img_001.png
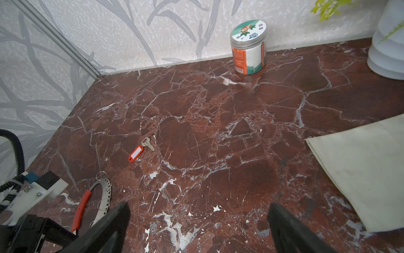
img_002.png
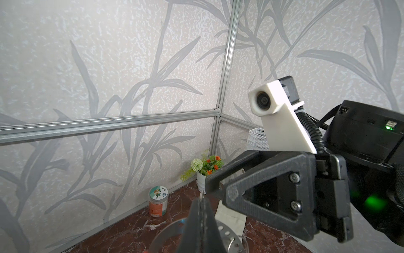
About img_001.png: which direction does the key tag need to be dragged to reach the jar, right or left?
right
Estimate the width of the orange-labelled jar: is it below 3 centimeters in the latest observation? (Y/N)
N
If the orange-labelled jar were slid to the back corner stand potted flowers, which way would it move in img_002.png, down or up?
up
